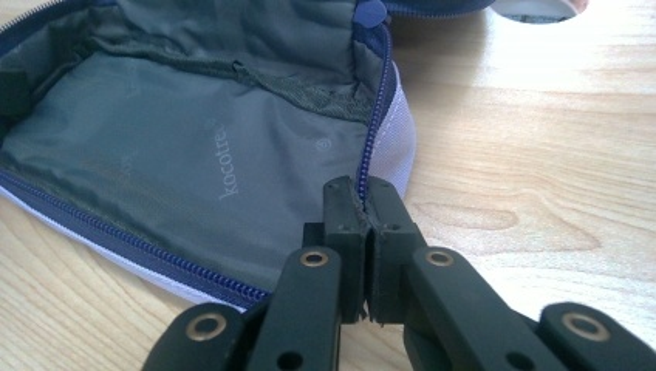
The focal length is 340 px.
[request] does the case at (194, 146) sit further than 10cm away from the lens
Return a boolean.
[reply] true
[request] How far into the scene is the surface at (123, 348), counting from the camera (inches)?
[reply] approximately 5.0in
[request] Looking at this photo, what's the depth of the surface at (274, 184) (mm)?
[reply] approximately 130mm
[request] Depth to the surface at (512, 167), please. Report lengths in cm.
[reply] approximately 13.1cm
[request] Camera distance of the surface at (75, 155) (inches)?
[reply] approximately 6.5in
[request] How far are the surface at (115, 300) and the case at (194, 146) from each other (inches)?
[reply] approximately 2.9in
